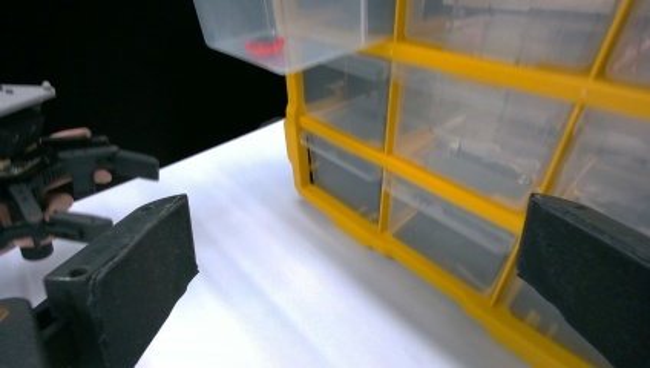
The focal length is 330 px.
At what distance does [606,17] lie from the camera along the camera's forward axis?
0.16m

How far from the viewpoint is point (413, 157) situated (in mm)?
278

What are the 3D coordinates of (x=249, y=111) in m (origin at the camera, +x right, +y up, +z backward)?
(-0.367, 0.354, -1.626)

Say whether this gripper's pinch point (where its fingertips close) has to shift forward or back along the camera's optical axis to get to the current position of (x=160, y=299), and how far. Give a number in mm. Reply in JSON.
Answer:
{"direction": "back", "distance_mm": 36}

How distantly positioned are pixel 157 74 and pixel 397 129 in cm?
126.6

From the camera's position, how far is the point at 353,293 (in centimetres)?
32.0

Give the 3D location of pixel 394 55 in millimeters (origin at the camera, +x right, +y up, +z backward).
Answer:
(51, 93, -243)

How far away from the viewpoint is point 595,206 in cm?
19.1

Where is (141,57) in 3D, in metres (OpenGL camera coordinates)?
(-0.666, 0.460, -1.207)

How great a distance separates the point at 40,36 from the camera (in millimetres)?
1004

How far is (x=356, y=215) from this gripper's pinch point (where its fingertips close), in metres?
0.27

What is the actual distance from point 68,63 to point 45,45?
0.07 meters

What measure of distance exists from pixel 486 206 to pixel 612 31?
0.394ft

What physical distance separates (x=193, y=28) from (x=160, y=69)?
20.6 cm

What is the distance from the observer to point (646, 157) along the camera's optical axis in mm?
167

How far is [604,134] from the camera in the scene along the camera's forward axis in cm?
17.5

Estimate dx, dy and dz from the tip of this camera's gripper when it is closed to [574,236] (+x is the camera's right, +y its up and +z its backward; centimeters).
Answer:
(4.7, -0.5, 3.9)

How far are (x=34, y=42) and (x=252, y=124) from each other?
33.92 inches

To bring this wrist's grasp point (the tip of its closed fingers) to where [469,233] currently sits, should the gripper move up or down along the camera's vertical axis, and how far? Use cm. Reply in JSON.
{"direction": "down", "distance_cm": 3.1}

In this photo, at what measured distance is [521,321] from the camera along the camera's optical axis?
261 mm

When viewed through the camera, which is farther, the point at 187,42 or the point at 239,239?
the point at 187,42

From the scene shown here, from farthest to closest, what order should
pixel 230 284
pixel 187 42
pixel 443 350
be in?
1. pixel 187 42
2. pixel 230 284
3. pixel 443 350

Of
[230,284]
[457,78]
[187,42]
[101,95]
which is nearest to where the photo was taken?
[457,78]

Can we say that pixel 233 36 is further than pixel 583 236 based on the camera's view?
Yes

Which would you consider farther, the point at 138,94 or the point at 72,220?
the point at 138,94

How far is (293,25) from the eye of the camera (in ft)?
0.62

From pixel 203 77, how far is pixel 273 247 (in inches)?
48.32
